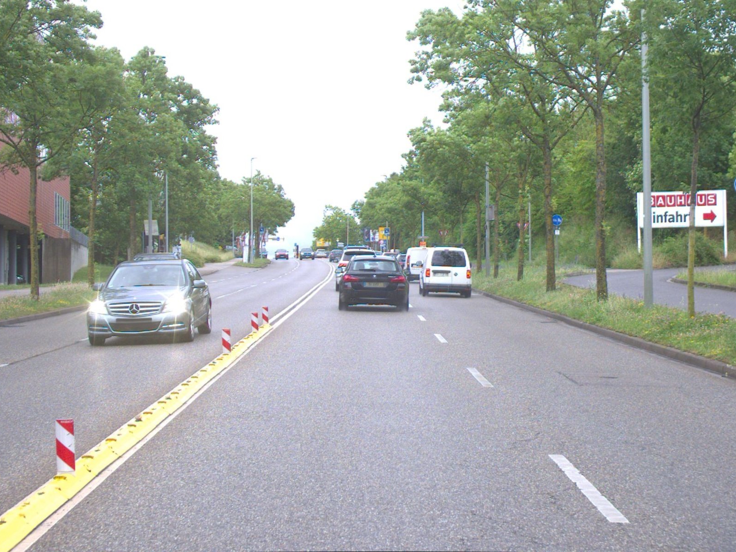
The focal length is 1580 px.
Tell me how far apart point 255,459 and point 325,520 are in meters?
2.70

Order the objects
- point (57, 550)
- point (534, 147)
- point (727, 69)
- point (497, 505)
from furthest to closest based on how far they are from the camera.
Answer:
1. point (534, 147)
2. point (727, 69)
3. point (497, 505)
4. point (57, 550)

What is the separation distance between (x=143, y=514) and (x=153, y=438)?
3460mm

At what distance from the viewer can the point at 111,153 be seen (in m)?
56.0

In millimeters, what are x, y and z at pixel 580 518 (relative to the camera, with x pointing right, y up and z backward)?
(1250, -1412, -9256)

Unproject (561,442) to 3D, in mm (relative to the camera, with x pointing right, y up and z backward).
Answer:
(1588, -1353, -12897)

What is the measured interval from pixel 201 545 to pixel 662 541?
247 cm

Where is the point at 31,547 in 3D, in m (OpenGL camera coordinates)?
(-1.71, -1.37, -8.02)

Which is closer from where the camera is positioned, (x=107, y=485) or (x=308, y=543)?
(x=308, y=543)

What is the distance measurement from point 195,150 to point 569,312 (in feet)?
76.7

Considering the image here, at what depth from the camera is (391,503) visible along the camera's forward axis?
9.69m

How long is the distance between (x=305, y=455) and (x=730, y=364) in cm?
1070

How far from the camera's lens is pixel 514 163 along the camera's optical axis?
2558 inches

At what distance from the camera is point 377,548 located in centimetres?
822

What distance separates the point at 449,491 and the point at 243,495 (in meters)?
1.31

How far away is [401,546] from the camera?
8.32 m

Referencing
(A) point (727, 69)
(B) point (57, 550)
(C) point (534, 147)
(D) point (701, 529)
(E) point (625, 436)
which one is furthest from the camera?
(C) point (534, 147)

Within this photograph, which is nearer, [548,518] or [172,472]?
[548,518]

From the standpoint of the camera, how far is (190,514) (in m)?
9.23

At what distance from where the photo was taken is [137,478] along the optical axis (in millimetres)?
10557

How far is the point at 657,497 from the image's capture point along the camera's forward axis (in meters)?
10.3

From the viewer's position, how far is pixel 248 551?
8131 mm
